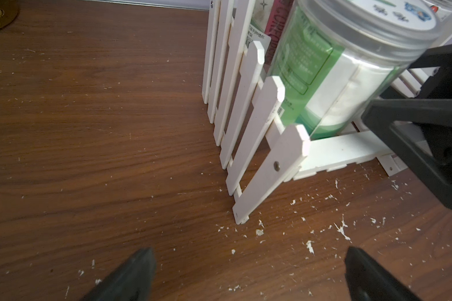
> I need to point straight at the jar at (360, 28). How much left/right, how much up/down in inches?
right by 2.3 and up by 3.6
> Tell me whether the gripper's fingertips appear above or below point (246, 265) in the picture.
above
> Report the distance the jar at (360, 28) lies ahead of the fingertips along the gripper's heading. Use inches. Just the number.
2.0
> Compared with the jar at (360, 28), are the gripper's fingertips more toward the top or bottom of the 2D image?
bottom
